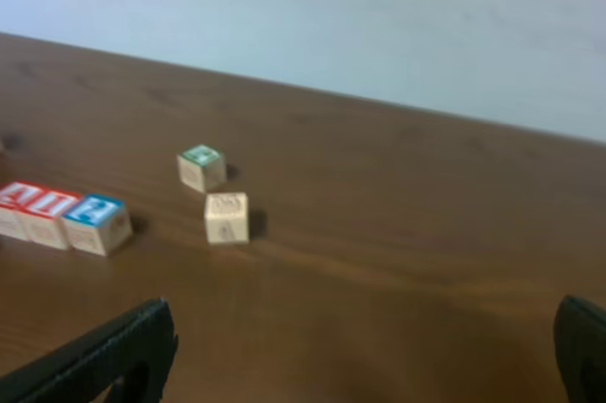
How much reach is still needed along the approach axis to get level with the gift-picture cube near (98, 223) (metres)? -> 0.164 metres along the approach axis.
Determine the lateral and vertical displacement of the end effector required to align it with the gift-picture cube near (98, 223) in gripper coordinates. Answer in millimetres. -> Move the gripper 184 millimetres to the left and 67 millimetres down.
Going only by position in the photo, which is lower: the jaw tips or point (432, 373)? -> Point (432, 373) is lower in the photo.
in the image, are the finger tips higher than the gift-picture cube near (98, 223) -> No.
